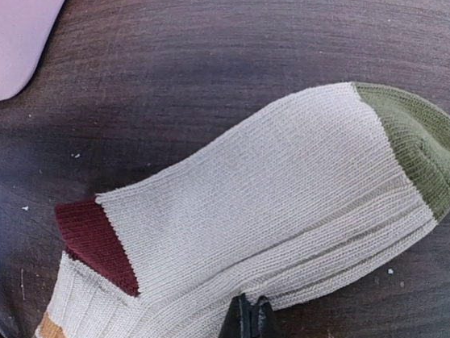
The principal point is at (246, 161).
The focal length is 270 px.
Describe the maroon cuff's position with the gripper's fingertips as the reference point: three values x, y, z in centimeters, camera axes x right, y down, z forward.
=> (-6.4, -2.1, 0.4)
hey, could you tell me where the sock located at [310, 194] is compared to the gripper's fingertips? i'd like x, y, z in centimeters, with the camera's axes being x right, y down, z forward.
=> (2.0, -4.3, 0.1)
